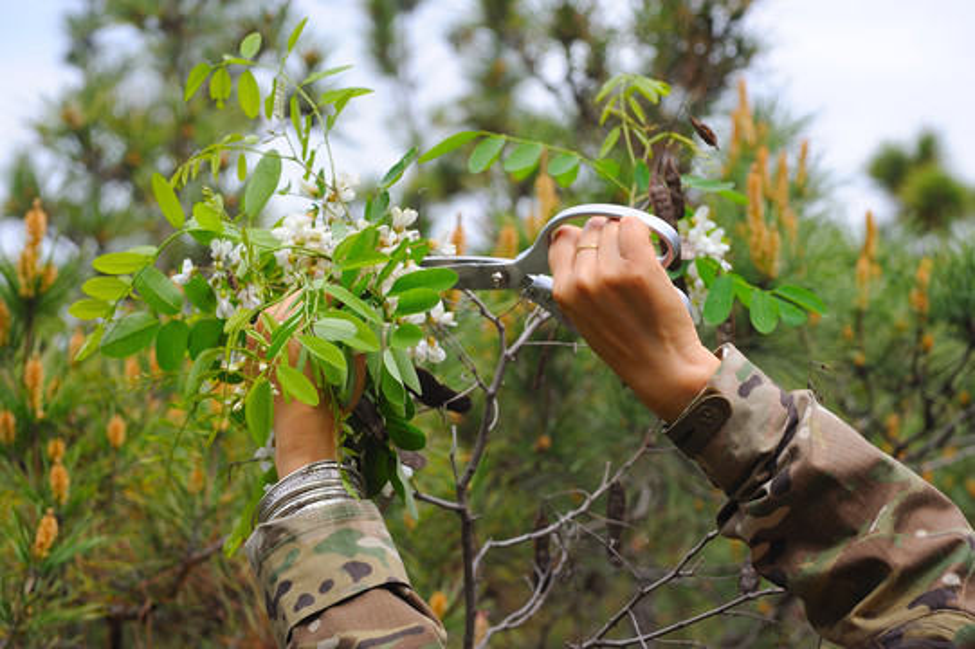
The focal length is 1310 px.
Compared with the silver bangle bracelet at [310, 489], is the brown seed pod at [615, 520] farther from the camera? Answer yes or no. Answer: yes
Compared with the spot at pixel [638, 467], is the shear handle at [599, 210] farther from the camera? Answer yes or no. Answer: no
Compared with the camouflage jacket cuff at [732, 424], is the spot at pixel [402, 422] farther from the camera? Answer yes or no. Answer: yes
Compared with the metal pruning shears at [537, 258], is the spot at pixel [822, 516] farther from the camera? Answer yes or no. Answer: no
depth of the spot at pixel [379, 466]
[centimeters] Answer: It's about 91.6 cm away.
